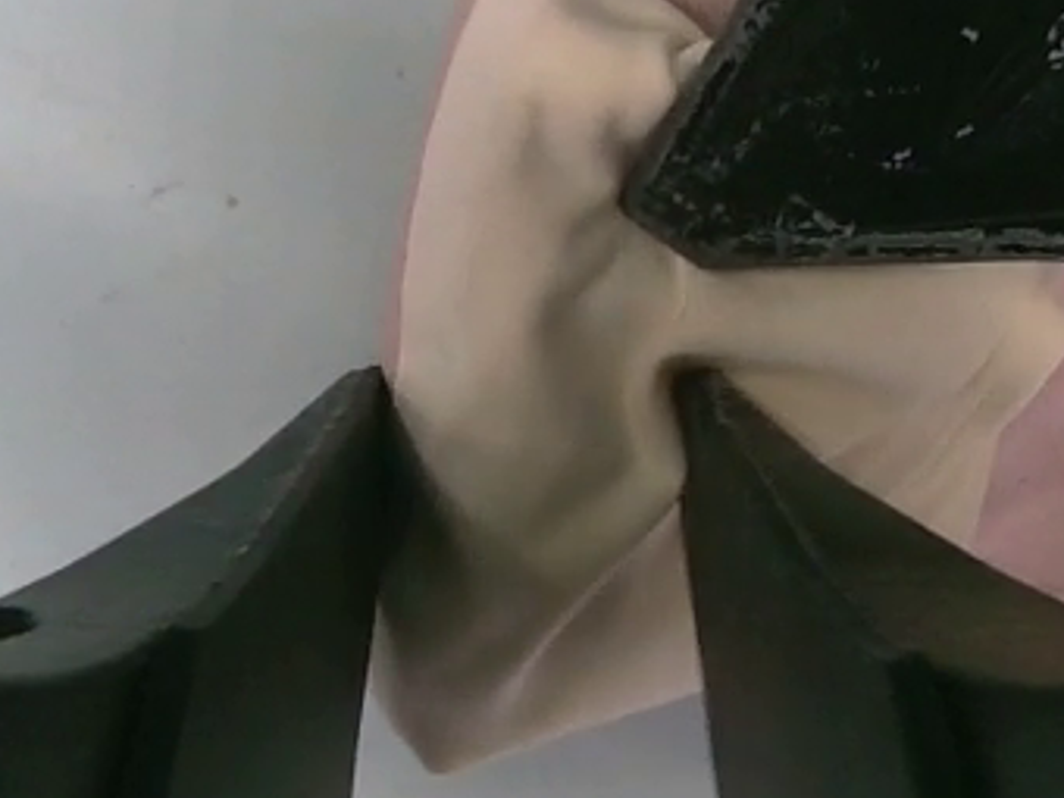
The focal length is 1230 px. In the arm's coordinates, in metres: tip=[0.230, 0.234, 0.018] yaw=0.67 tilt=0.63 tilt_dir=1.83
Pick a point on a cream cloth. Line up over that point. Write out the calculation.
Cream cloth: pixel (533, 627)
Where the gripper would land: (527, 390)
Gap right in the picture: about -0.004 m
Gap up in the picture: about -0.023 m
Picture right, in the arm's axes = (cos(yaw), sin(yaw)) = (cos(0.67), sin(0.67)) = (0.784, 0.621)
Picture up, in the arm's axes = (-sin(yaw), cos(yaw)) = (-0.621, 0.784)
Move = gap right * picture right + gap up * picture up = -0.004 * (0.784, 0.621) + (-0.023) * (-0.621, 0.784) = (0.011, -0.021) m
Target = tip + move = (0.230, 0.234) + (0.011, -0.021) = (0.241, 0.213) m
Distance to move = sqrt(0.011^2 + (-0.021)^2) = 0.024 m
Already lined up (within 0.02 m)? 0.024 >= 0.02, so no
